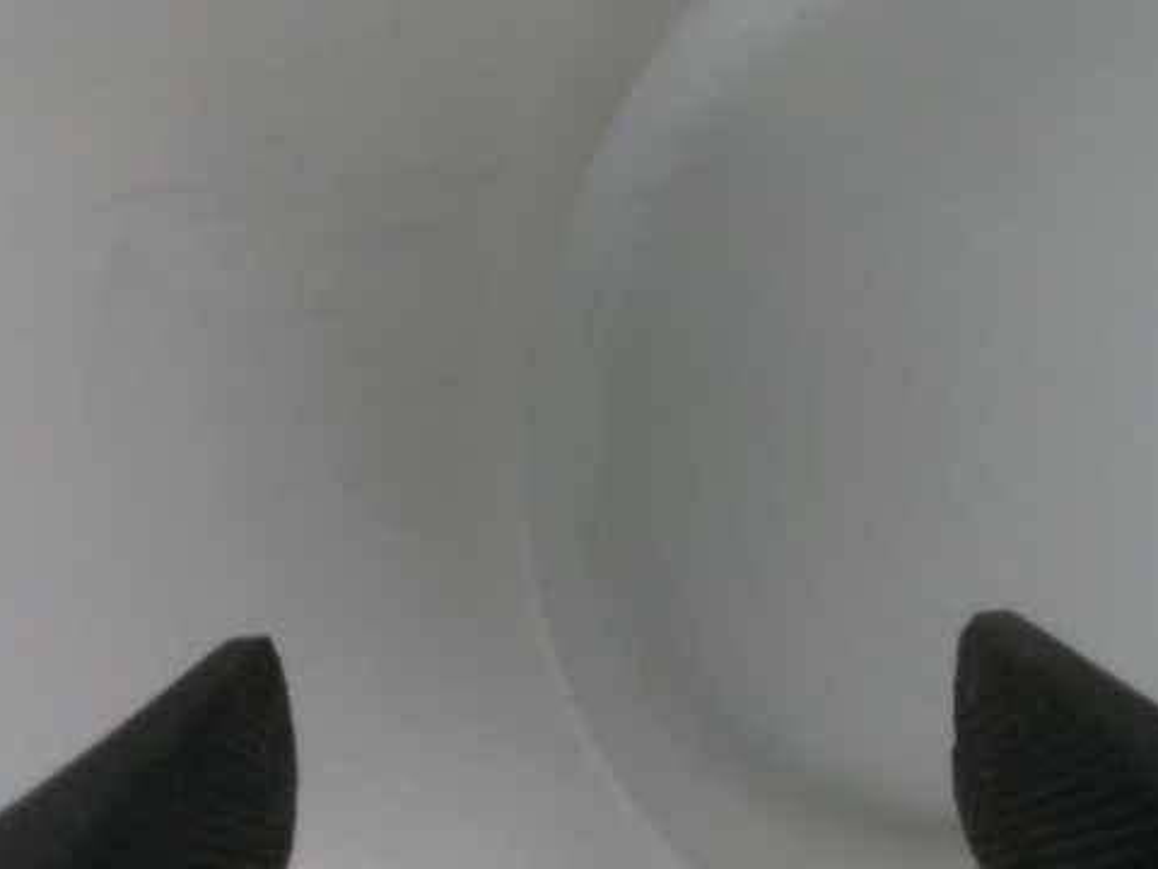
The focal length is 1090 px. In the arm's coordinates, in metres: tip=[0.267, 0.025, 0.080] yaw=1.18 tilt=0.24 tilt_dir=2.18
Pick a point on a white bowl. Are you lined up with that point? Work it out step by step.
White bowl: at (956, 348)
Spot straight below the gripper: (581, 565)
Gap right in the picture ≈ 0.062 m
Gap up in the picture ≈ 0.030 m
Picture right, in the arm's axes = (cos(yaw), sin(yaw)) = (cos(1.18), sin(1.18)) = (0.381, 0.925)
Picture up, in the arm's axes = (-sin(yaw), cos(yaw)) = (-0.925, 0.381)
Move = gap right × picture right + gap up × picture up = 0.062 × (0.381, 0.925) + 0.030 × (-0.925, 0.381) = (-0.004, 0.069) m
New position = tip + move = (0.267, 0.025) + (-0.004, 0.069) = (0.263, 0.094) m
Length of the move = √((-0.004)² + 0.069²) = 0.069 m
Lined up (within 0.02 m)? 0.069 ≥ 0.02, so no
